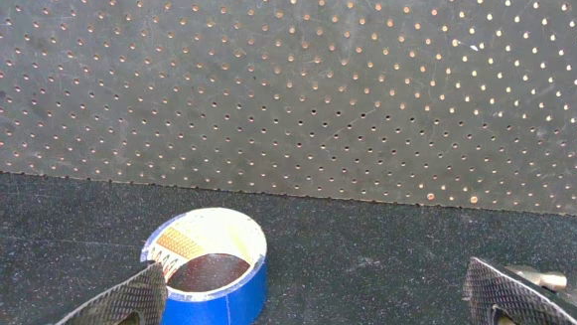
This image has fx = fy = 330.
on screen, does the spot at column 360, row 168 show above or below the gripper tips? Above.
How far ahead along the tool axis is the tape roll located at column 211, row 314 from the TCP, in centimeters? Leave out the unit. 6.6
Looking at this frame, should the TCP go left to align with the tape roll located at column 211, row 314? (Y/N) Y.
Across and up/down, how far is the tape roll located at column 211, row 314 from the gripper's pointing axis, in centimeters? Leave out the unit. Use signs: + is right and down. -7.0, 11.3
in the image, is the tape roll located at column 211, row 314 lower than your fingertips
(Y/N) Y.
